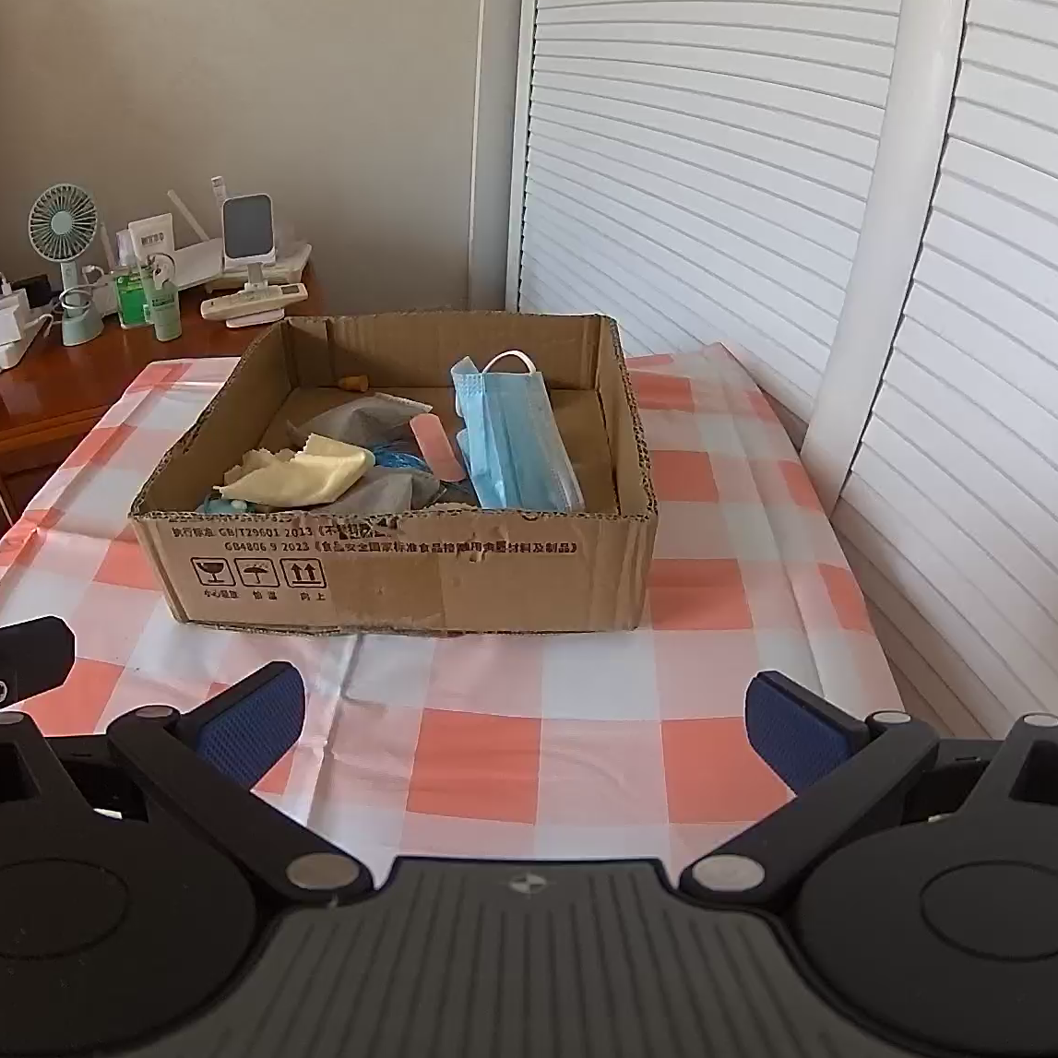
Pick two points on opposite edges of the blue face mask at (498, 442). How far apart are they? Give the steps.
Physical size: about 5.8 cm
Edge pixels: (462, 455), (555, 424)
Size in the image = sqrt((555 - 462)^2 + (455 - 424)^2) = 98 px
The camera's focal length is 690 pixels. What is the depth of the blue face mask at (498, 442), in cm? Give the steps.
Depth = focal length * physical size / size in the image = 690 * 5.8 / 98 = 40.8 cm
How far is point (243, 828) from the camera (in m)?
0.06
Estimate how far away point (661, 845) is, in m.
0.26
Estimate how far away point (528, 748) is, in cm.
30.1
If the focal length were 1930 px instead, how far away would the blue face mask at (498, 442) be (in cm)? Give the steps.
Depth = focal length * physical size / size in the image = 1930 * 5.8 / 98 = 114.2 cm
